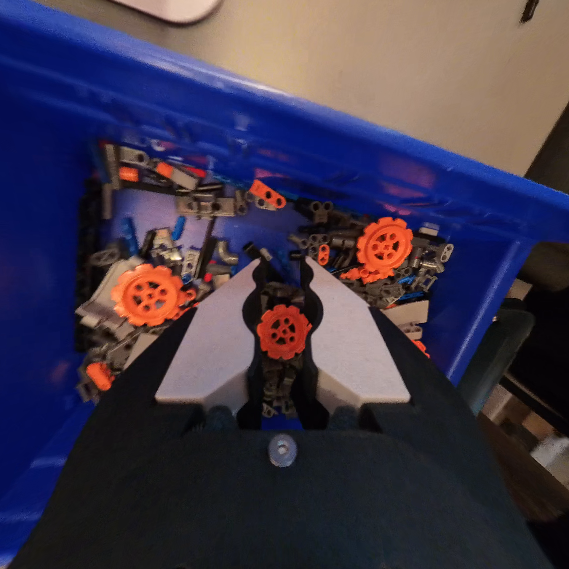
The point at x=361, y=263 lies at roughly 18.5 cm from the camera.
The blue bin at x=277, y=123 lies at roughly 7.4 cm from the camera.
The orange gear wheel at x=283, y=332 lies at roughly 18.3 cm from the camera.
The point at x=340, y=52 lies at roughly 14.9 cm from the camera.
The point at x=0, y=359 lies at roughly 11.1 cm from the camera.
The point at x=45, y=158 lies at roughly 11.3 cm from the camera.
